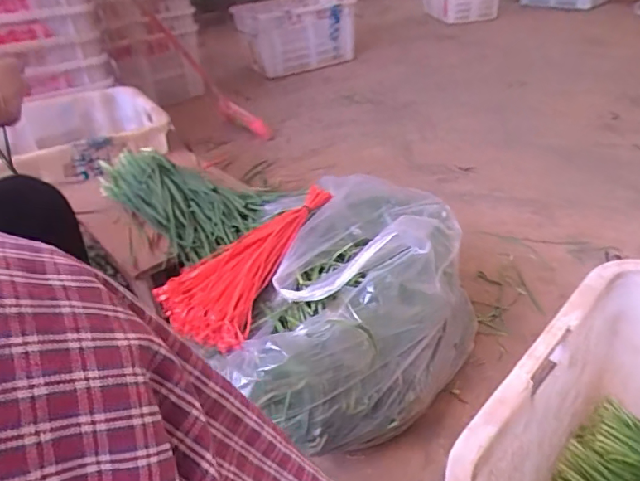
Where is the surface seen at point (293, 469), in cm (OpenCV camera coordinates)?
(-1.2, 10.9, 22.8)

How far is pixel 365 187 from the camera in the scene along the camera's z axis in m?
0.90

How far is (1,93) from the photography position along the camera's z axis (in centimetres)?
69.0

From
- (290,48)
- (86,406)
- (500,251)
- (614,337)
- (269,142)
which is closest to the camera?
(86,406)

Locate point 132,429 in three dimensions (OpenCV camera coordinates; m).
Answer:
(-0.053, 0.054, 0.138)

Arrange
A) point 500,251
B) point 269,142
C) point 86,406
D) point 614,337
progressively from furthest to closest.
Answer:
point 269,142 > point 500,251 > point 614,337 > point 86,406

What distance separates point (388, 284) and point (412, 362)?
169 millimetres

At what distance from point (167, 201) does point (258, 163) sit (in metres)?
0.90

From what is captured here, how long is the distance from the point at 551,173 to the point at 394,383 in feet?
3.75

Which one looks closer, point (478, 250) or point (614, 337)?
point (614, 337)

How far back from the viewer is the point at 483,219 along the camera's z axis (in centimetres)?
140.3

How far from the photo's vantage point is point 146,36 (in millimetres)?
2491

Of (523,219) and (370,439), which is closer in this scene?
(370,439)

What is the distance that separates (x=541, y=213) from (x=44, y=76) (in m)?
1.72

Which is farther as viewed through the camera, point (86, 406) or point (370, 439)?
point (370, 439)

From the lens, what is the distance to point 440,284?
0.77 m

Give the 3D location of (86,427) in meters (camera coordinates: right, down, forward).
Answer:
(-0.063, 0.051, 0.132)

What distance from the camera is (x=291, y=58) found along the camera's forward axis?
104.94 inches

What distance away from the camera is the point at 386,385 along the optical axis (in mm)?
725

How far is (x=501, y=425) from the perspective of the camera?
1.475 feet

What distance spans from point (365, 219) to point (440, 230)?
130 mm

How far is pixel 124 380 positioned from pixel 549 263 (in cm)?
126.7

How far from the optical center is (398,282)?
0.68 metres
